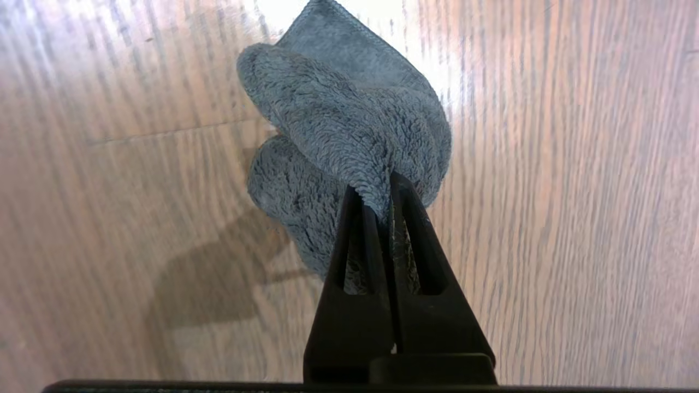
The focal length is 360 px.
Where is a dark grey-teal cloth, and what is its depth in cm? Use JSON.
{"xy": [348, 100], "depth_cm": 15.6}
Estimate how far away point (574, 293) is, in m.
0.287
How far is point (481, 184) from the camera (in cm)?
25.4
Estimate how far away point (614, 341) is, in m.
0.305
